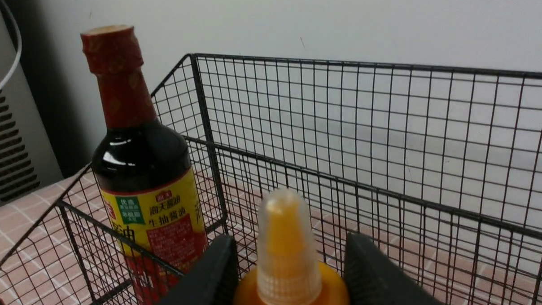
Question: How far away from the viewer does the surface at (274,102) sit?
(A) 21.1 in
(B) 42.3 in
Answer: (A)

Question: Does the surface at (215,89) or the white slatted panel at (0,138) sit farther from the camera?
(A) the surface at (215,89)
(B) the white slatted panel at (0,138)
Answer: (B)

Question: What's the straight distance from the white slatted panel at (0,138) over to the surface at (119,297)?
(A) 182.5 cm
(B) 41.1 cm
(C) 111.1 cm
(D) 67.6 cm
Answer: (D)

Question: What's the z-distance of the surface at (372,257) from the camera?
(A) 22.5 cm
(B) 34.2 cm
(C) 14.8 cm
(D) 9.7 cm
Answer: (D)

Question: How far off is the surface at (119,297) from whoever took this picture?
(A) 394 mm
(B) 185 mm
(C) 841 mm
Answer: (A)

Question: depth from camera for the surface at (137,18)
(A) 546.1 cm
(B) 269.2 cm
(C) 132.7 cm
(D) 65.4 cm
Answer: (D)

